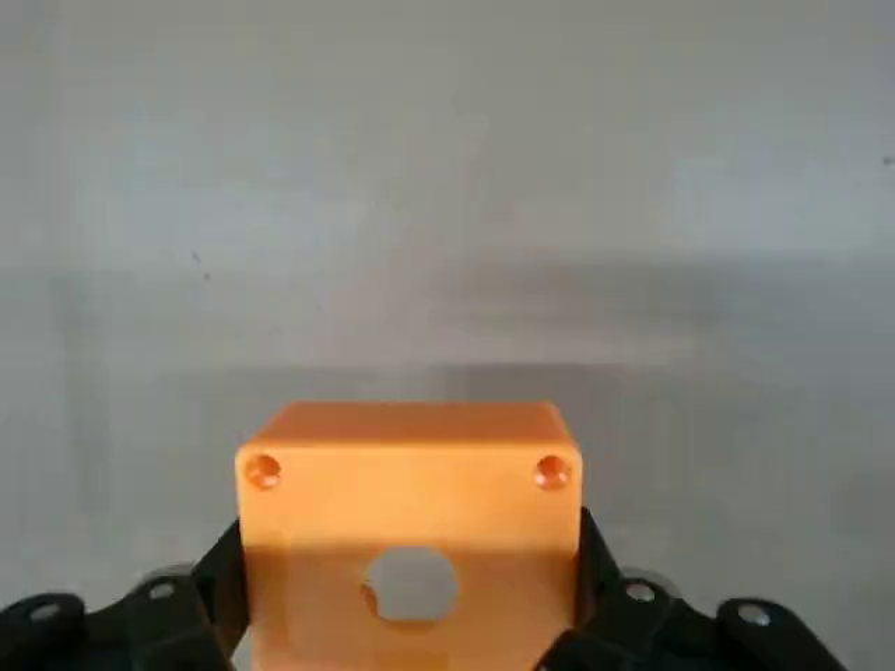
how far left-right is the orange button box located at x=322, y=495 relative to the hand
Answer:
19 millimeters to the left
